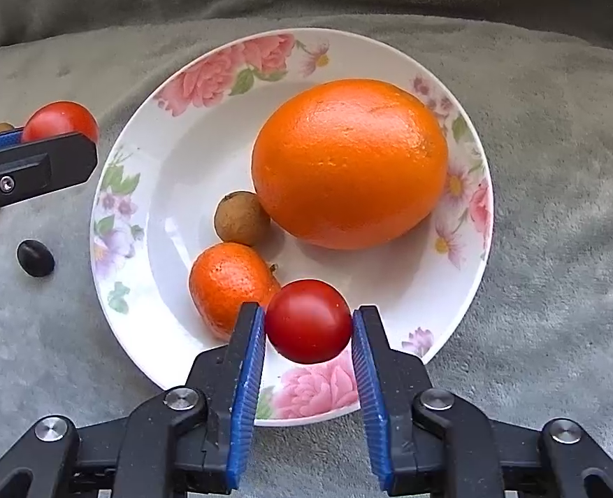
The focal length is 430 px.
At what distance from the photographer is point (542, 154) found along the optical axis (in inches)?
7.13

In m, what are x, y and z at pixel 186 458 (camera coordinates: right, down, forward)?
(-0.021, 0.038, 0.070)

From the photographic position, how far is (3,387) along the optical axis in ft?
0.702

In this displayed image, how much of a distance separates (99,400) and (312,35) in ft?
0.707

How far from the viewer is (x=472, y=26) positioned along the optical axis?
0.206 m

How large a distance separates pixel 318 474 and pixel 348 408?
4.7 cm

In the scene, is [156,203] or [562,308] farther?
[156,203]

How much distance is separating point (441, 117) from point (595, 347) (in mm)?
124

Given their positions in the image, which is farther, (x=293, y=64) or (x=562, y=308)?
(x=293, y=64)

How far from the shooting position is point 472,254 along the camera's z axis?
6.02 inches

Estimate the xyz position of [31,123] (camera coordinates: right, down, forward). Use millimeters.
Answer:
(-102, -44, 132)

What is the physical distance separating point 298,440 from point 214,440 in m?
0.112

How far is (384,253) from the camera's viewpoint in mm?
179

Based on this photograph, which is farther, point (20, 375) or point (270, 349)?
point (20, 375)

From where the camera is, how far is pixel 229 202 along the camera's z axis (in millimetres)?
181

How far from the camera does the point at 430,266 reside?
0.164 m

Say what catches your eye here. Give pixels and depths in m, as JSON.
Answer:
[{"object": "small red tomato", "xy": [309, 321], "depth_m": 0.116}, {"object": "brown longan", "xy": [240, 218], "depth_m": 0.178}, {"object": "dark grape", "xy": [36, 258], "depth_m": 0.216}, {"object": "small mandarin", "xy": [228, 285], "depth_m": 0.158}]

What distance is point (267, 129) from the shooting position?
0.153 meters
